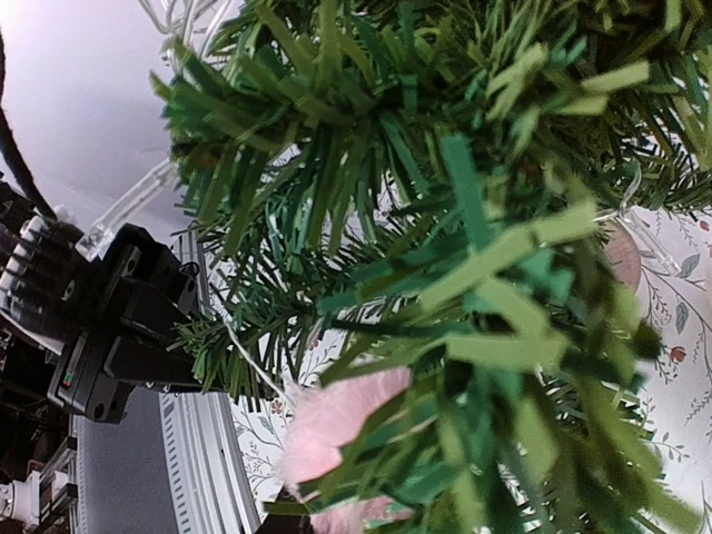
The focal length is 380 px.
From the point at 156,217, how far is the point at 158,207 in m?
0.02

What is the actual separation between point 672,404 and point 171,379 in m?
0.29

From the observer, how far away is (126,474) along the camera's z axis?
0.45 m

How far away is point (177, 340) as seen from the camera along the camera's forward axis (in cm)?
16.0

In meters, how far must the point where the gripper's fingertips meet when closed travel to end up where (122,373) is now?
0.12

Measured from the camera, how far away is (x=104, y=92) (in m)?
0.47

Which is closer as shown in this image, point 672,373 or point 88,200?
point 672,373

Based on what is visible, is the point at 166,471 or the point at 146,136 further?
the point at 146,136

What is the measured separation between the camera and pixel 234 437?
0.37m

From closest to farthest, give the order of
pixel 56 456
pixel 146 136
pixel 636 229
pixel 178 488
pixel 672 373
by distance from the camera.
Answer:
pixel 672 373
pixel 636 229
pixel 178 488
pixel 146 136
pixel 56 456

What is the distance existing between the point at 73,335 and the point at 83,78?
53.0 cm

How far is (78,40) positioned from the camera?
0.40 m

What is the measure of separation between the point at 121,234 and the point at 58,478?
839mm

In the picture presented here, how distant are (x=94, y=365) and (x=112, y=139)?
54.4 cm

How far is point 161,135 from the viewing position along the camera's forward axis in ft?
1.82

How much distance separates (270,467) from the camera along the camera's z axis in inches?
12.78

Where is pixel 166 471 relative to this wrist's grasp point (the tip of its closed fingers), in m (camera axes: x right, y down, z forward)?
(-0.253, 0.218, 0.310)

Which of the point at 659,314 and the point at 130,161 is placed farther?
the point at 130,161

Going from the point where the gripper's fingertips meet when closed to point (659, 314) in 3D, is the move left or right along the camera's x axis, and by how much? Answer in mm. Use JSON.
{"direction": "right", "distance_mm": 208}

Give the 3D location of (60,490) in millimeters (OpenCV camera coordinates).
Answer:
(-626, 474, 528)

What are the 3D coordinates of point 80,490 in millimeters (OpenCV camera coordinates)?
(-550, 447, 520)

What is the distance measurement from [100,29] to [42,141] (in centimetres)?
21.3

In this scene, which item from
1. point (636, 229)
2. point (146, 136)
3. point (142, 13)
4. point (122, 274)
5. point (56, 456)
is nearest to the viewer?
point (122, 274)

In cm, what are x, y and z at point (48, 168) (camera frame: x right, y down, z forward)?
(-54.0, -16.8, 49.5)

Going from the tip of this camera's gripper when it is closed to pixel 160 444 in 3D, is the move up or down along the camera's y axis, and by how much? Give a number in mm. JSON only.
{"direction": "down", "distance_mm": 194}

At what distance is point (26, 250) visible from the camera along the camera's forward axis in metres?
0.08

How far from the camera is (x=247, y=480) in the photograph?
33.2 cm
